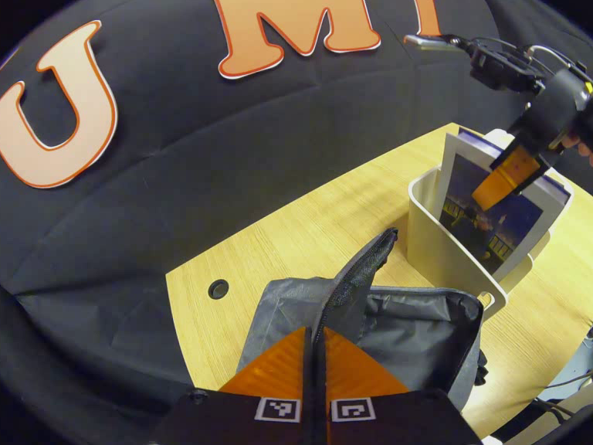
distance from camera to the spot at 201,62?
Answer: Along the camera's viewing axis, the spot at 201,62 is 11.5 in out.
distance from camera to the spot at 153,163?
Answer: Along the camera's viewing axis, the spot at 153,163 is 14.7 in out.
distance from camera to the spot at 302,62?
Answer: Along the camera's viewing axis, the spot at 302,62 is 14.8 in out.
distance from camera to the spot at 464,178?
Answer: Along the camera's viewing axis, the spot at 464,178 is 9.9 in out.
distance from camera to the spot at 334,132?
Answer: Along the camera's viewing axis, the spot at 334,132 is 21.7 in out.
distance from camera to the spot at 99,179?
Answer: Along the camera's viewing axis, the spot at 99,179 is 12.9 in out.
